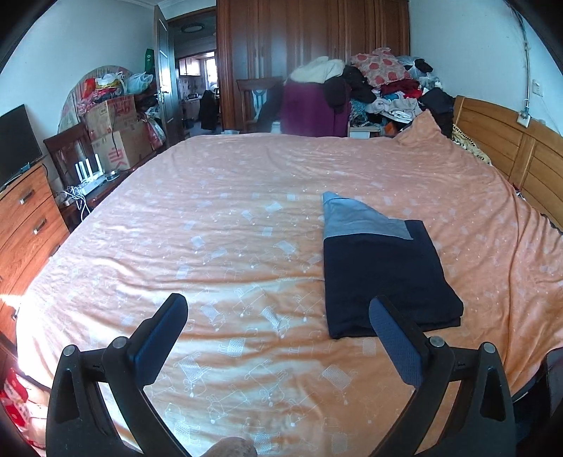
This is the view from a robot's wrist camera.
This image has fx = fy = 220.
Checking: how far is the point at [297, 408] from my camera right now? Round it. Don't use digits.
Twenty-two centimetres.

From the camera's point of view, is the point at [306, 271] or the point at [283, 122] farther away?
The point at [283, 122].

the depth at the point at [411, 90]? Round it. Don't use digits.
One hundred twenty centimetres.

